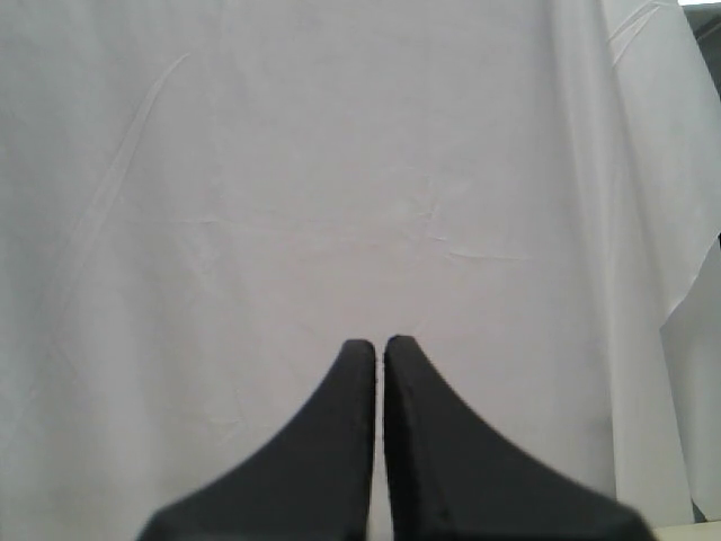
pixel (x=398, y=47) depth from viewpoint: 784 mm
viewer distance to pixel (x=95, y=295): 750 mm
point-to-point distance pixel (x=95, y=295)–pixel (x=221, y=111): 302 mm
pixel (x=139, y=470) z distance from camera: 722 mm
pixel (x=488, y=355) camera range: 755 mm
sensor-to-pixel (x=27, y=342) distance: 742 mm
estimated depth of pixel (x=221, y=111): 771 mm
